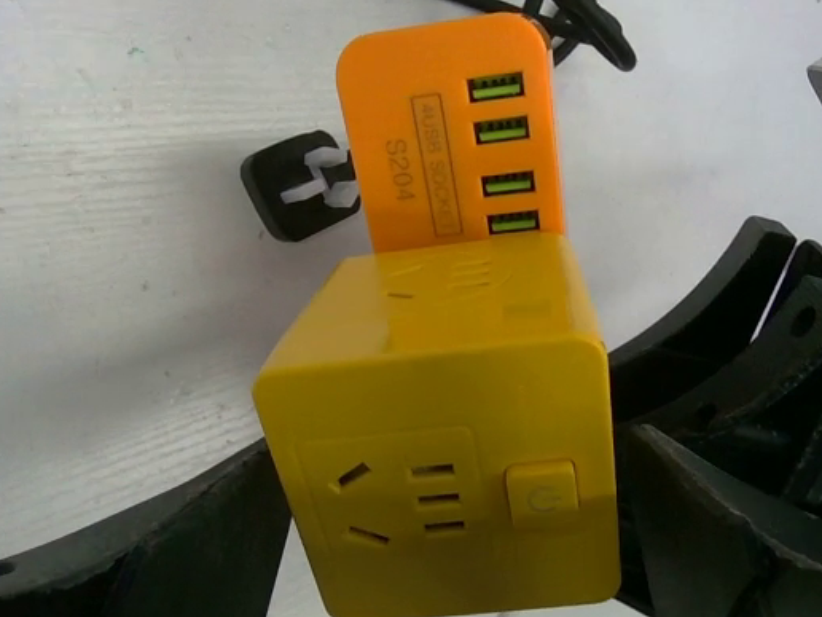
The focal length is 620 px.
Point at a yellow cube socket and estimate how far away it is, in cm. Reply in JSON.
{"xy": [443, 426], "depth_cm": 10.1}
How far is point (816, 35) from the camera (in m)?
0.486
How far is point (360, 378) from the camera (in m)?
0.098
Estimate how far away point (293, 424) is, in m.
0.103
